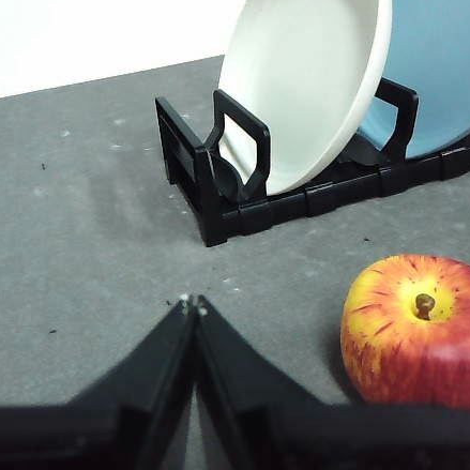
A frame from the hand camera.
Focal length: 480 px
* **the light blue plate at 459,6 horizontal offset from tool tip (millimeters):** right 213
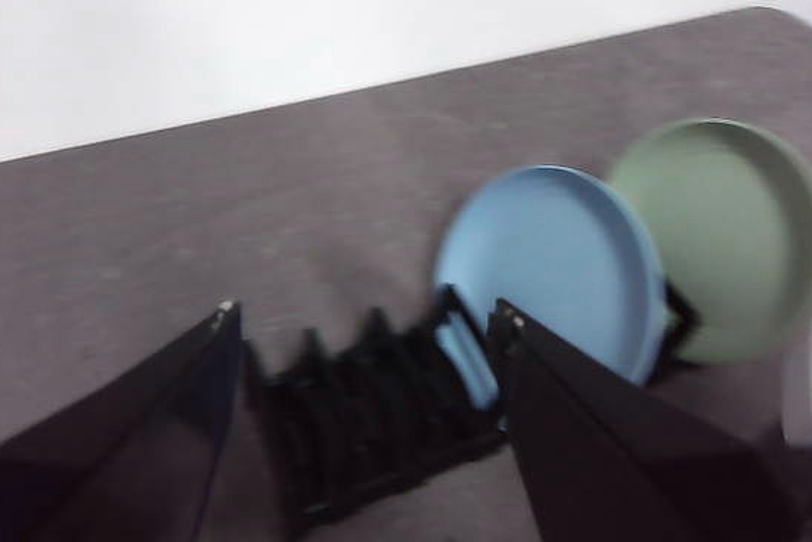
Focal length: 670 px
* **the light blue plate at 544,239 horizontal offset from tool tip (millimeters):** right 140
